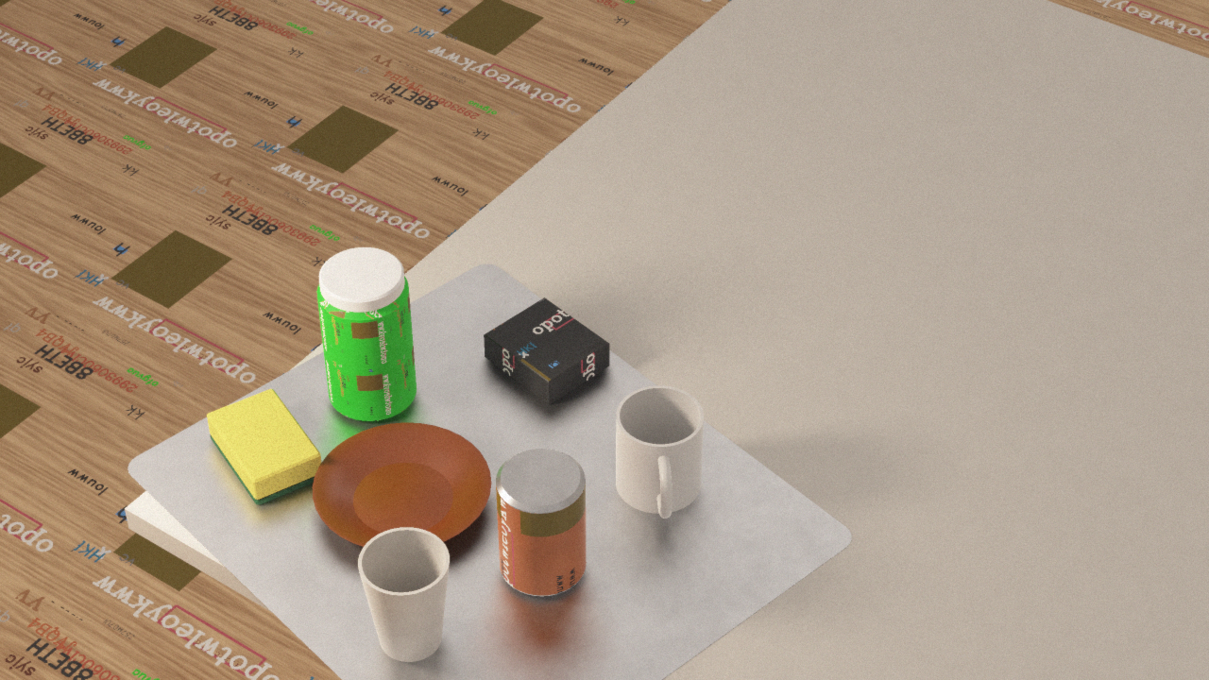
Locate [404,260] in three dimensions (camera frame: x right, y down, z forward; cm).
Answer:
(-30.3, -12.1, 337.7)

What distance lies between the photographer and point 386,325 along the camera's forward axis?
77.14 inches

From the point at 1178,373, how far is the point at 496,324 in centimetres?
64.5

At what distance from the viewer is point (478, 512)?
1.924 m

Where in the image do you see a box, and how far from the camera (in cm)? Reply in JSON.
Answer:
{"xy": [547, 350], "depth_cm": 206.3}

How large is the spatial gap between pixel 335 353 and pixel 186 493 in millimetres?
180

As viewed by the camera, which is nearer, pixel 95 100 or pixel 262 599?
pixel 262 599

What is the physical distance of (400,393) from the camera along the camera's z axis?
2.022 metres

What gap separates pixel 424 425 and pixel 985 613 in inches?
20.61

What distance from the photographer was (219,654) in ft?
9.203

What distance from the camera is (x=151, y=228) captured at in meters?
3.435

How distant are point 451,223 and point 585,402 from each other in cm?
142.5

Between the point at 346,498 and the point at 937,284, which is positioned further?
the point at 937,284

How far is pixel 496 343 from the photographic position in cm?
207.2

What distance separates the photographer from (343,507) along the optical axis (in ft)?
6.378

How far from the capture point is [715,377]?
208.1 cm

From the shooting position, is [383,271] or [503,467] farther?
[383,271]

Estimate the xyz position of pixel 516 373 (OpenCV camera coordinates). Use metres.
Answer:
(-0.082, 0.031, 2.070)

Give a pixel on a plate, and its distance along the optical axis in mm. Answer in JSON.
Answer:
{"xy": [401, 483], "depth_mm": 1973}
